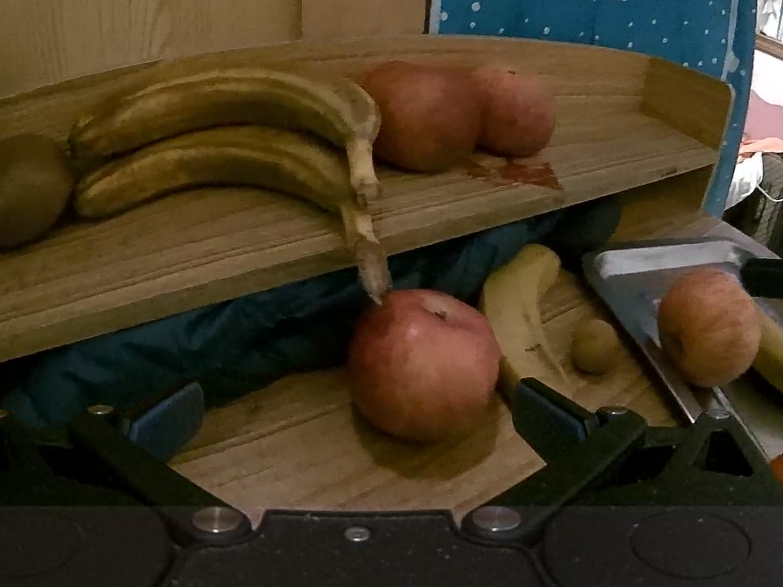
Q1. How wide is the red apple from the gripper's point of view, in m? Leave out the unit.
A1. 0.062

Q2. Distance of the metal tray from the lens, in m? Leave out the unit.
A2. 0.311

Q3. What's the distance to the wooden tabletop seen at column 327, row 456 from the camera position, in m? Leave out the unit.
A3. 0.192

